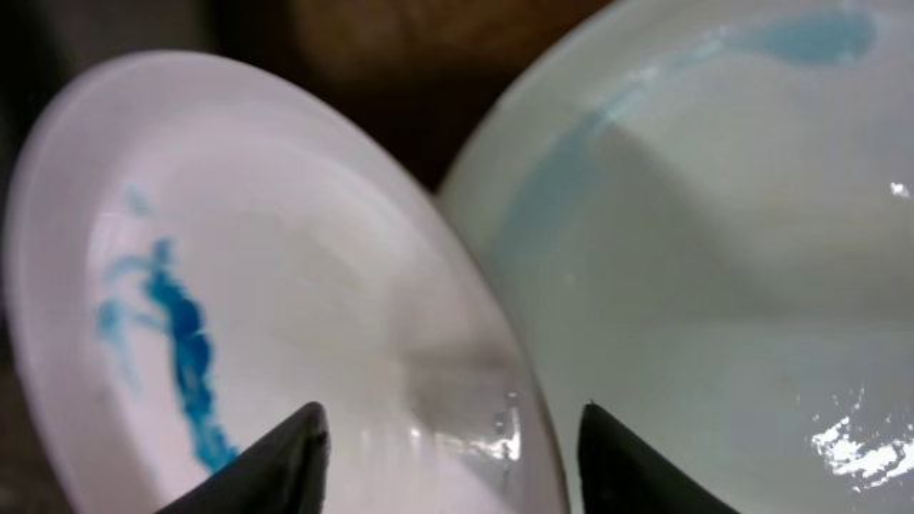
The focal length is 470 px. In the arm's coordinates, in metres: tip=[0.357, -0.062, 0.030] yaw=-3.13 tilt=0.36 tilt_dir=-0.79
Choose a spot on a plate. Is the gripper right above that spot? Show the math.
Plate: at (246, 283)
Going straight down, the gripper lands at: (479, 372)
Gap right in the picture: about -0.074 m
Gap up in the picture: about 0.018 m
Picture right, in the arm's axes = (cos(yaw), sin(yaw)) = (cos(-3.13), sin(-3.13)) = (-1.000, -0.012)
Picture up, in the arm's axes = (-sin(yaw), cos(yaw)) = (0.012, -1.000)
Move = gap right * picture right + gap up * picture up = -0.074 * (-1.000, -0.012) + 0.018 * (0.012, -1.000) = (0.074, -0.017) m
Goal = tip + move = (0.357, -0.062) + (0.074, -0.017) = (0.431, -0.079) m
Distance to move = sqrt(0.074^2 + (-0.017)^2) = 0.076 m
Lined up (within 0.02 m)? 0.076 >= 0.02, so no
